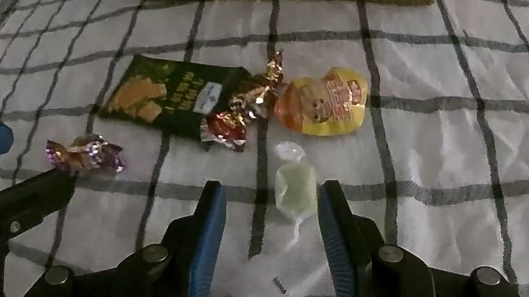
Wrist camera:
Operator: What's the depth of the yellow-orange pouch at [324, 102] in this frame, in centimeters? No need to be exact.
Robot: The depth is 16 cm.
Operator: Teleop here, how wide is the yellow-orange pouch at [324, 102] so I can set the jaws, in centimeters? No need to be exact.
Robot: It measures about 3 cm.
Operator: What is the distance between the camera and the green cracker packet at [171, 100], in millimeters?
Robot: Depth: 182 mm.
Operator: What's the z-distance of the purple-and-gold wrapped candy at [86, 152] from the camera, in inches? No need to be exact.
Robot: The depth is 6 in.
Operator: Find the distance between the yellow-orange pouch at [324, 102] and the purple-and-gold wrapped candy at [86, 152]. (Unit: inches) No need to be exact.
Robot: The distance is about 5 in.
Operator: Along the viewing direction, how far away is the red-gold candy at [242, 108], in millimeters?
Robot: Depth: 169 mm.
